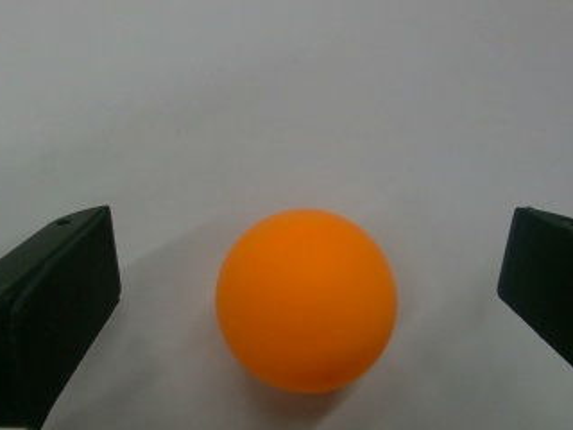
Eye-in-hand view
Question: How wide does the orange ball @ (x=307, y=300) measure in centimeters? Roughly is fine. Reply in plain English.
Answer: The estimated width of the orange ball @ (x=307, y=300) is 4 cm.

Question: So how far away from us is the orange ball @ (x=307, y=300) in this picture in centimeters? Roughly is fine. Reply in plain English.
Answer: Measured from the camera, the orange ball @ (x=307, y=300) is 7 cm away.

